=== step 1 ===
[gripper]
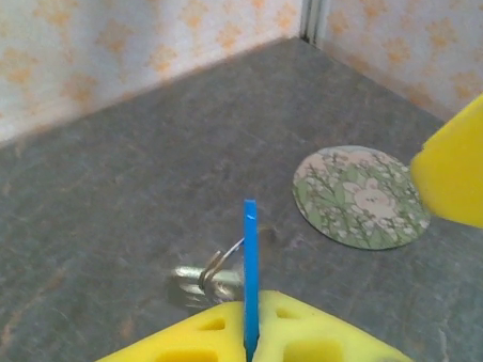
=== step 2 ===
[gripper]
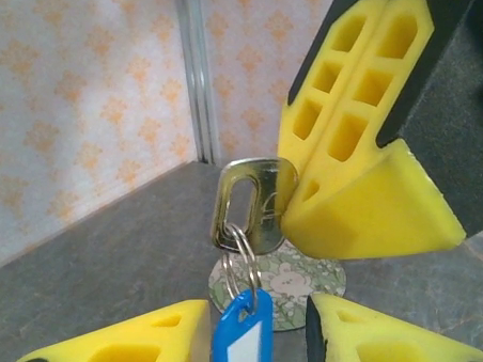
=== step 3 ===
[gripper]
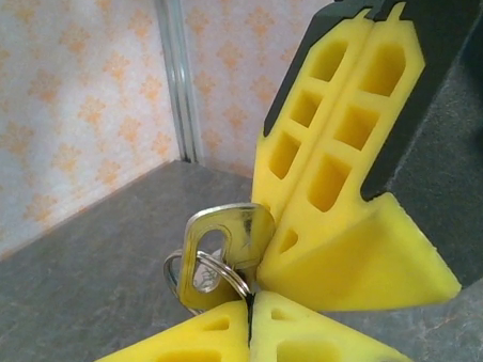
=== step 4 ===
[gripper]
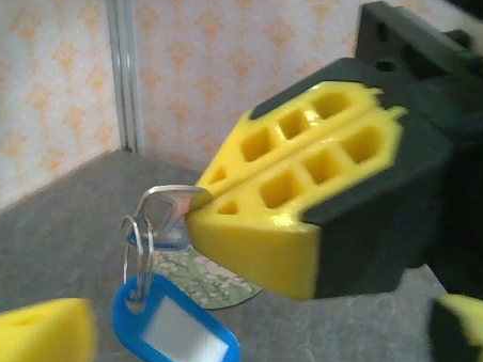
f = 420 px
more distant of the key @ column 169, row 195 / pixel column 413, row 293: Pixel column 413, row 293.
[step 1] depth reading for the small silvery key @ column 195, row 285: 45.4 centimeters.
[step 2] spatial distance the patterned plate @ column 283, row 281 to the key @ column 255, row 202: 47.7 centimeters.
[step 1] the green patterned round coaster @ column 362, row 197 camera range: 54.4 centimeters.
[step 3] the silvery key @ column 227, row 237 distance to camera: 9.3 centimeters.
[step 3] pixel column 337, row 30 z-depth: 10.2 centimeters.
